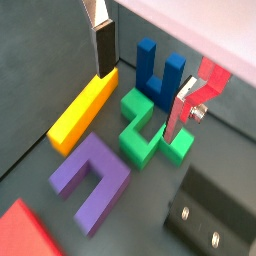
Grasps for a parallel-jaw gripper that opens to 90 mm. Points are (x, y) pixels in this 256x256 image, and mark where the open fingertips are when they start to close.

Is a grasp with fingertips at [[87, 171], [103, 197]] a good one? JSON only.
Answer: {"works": false, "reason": "too_narrow"}

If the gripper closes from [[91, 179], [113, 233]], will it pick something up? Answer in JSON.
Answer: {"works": true}

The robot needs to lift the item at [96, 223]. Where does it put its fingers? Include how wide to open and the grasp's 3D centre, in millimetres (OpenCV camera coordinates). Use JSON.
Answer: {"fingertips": [[89, 183], [117, 152]], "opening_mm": 70, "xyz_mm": [-39, 55, 300]}

